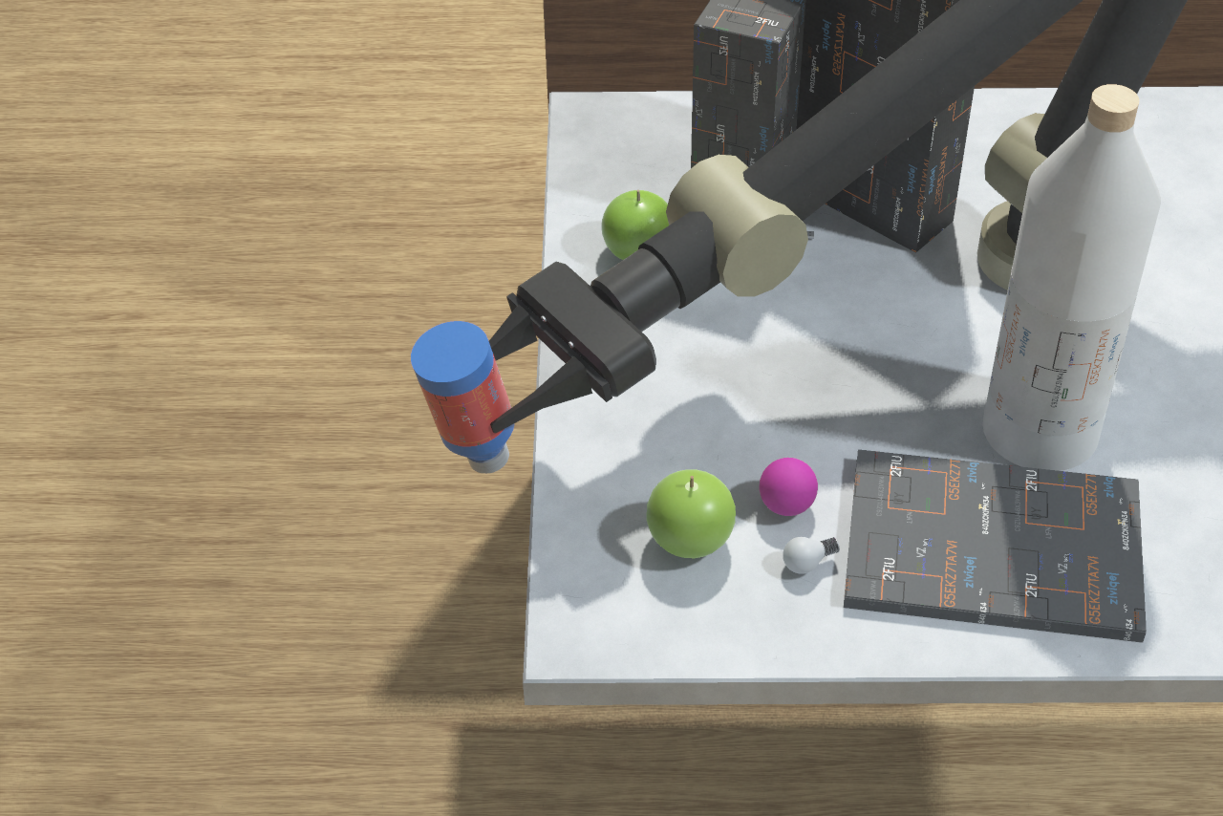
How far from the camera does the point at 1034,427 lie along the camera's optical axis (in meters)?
1.348

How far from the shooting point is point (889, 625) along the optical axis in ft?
4.200

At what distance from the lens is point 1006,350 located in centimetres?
132.8

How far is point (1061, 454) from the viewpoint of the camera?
1364mm

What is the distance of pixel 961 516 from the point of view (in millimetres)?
1332

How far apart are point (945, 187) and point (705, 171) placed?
0.280m

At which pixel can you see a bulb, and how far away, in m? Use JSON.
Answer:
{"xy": [807, 553], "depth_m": 1.295}

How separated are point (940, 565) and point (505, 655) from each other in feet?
2.776

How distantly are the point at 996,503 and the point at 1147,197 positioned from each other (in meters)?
0.255

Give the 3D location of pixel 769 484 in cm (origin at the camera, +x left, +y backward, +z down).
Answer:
(-11.4, -132.7, 5.6)

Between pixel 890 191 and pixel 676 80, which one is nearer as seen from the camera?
pixel 890 191

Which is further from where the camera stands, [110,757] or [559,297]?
[110,757]

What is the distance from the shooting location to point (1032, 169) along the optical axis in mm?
1445

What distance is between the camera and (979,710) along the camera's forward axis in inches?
78.51

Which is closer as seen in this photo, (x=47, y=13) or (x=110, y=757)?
(x=110, y=757)

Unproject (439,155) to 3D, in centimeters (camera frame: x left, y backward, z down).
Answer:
(24.9, -267.3, -36.8)

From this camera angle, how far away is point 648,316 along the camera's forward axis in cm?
131.0

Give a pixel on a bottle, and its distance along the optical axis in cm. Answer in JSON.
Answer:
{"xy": [463, 392], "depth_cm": 123.6}

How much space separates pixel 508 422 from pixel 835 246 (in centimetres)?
41.1
